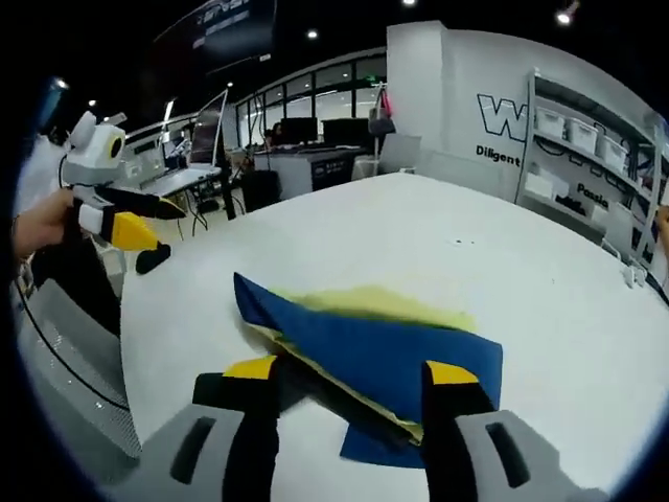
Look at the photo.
> How far into the scene is the garment at (365,339), counting from the camera? Give it in centimeters.
18
> What's the z-distance of the spot at (483,133) from the camera? Give it in centimeters.
178
> How far is the spot at (232,114) from me, looking through this camera? Give it in centimeters.
464
> What is the distance between the spot at (480,366) and the spot at (395,80), measured point to point? Give it in centimeters.
284
> what is distance of the spot at (377,192) to the camera
Give it in centimeters.
69
> Give the depth of the spot at (395,80) relative to the camera. Give it in centimeters.
188
> Looking at this photo, what's the depth of the spot at (336,155)? Give it in centimeters.
209
> Say how far the garment at (365,339) is from the spot at (458,290). Give it in centimeters.
18
